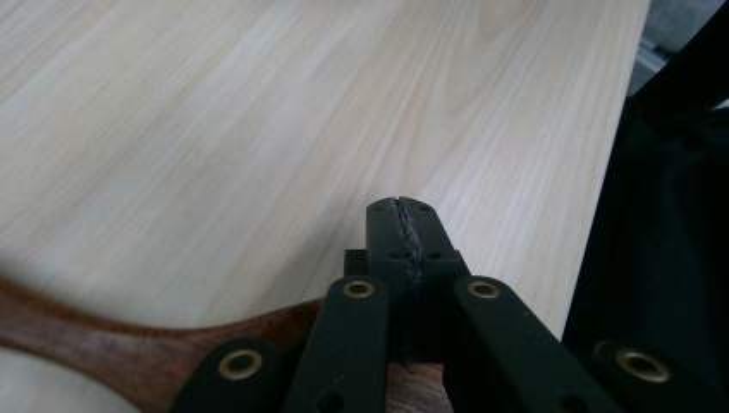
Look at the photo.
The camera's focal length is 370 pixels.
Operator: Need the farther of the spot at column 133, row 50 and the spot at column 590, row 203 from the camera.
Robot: the spot at column 590, row 203
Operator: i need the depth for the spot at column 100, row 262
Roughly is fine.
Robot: 103 millimeters
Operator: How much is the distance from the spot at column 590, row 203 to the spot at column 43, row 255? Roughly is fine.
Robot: 183 millimeters
